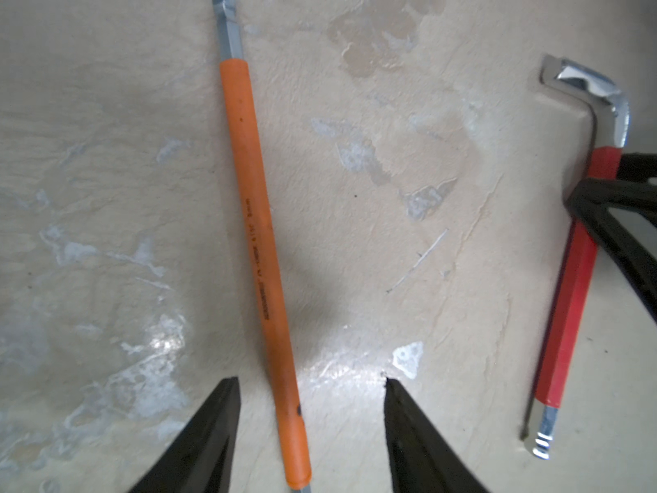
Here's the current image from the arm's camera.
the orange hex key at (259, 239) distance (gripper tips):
0.05 metres
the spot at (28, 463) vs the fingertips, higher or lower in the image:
lower
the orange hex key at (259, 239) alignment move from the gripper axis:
left 0.02 metres / up 0.04 metres
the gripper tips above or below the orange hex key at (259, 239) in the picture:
below
